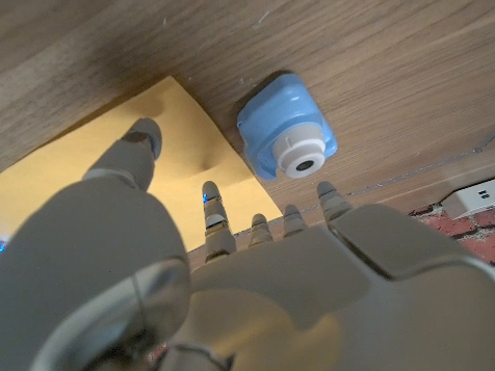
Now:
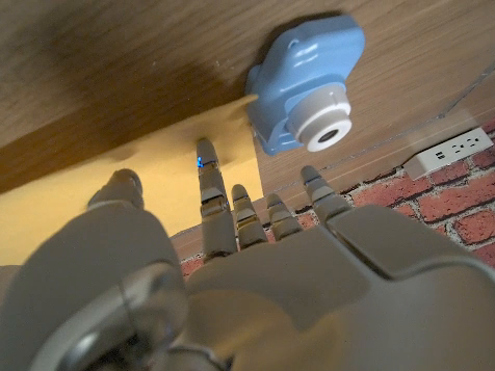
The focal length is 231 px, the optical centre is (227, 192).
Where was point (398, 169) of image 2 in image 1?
[436, 207]
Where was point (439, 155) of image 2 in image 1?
[483, 194]
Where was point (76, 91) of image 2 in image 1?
[128, 97]
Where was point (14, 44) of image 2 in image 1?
[91, 58]
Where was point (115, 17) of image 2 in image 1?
[164, 41]
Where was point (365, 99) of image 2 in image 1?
[385, 124]
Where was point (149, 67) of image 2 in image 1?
[185, 80]
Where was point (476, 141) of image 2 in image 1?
out of view
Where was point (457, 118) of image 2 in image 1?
out of view
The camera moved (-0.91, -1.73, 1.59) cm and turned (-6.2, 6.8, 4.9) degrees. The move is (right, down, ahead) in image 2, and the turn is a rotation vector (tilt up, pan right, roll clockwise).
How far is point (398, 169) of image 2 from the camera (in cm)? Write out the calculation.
Same point in image 1: (436, 207)
Lens distortion: small
Without the rotation = (436, 207) rotated by (6.2, -6.8, -4.9) degrees = (391, 167)
Parallax in x = 391 - 398 = -7 px, too small to triangulate
Depth by eye ~ 58.8 cm
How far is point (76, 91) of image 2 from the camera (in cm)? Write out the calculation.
Same point in image 1: (128, 97)
Lens distortion: small, but non-square pixels can throw off triangulation
Depth by eye ~ 10.8 cm
